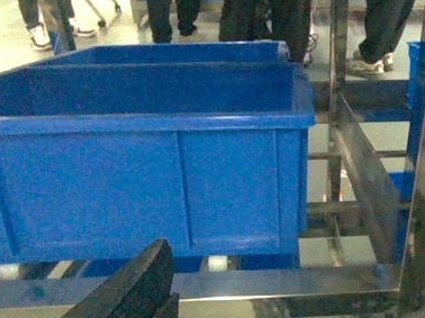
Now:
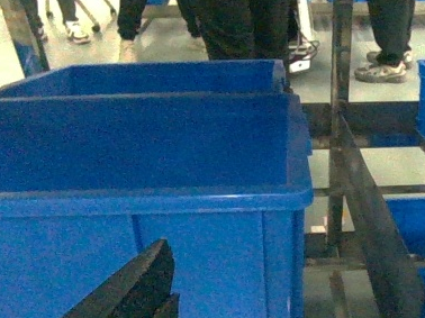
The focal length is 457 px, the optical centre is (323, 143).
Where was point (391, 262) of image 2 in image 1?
[379, 196]
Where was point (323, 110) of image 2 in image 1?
[322, 87]
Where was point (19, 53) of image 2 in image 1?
[51, 33]
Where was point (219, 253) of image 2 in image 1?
[243, 164]
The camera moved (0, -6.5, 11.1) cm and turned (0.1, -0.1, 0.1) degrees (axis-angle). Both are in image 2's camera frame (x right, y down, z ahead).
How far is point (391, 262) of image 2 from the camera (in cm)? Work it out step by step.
Match in image 1: (379, 196)
Lens distortion: small
With the camera's turn undone = (379, 196) rotated by (-0.1, 0.1, -0.1) degrees = (380, 197)
Disparity in y = 197 - 262 = -65 px
Pixels from centre = 197 - 143 = 54 px
Depth = (focal length * move down - pixels from centre * move ahead) / disparity = (457 * (-6.5) - 54 * 11.1) / (-65) = (-2970.5 - 599.4) / (-65) = -3569.9 / (-65) = 54.9 cm
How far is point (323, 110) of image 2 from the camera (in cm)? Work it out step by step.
Match in image 1: (322, 87)
Lens distortion: small
With the camera's turn undone = (322, 87) rotated by (-0.1, 0.1, -0.1) degrees = (323, 88)
Disparity in y = 88 - 110 = -22 px
Pixels from centre = 88 - 143 = -55 px
Depth = (focal length * move down - pixels from centre * move ahead) / disparity = (457 * (-6.5) - (-55) * 11.1) / (-22) = (-2970.5 - (-610.5)) / (-22) = -2360 / (-22) = 107.3 cm
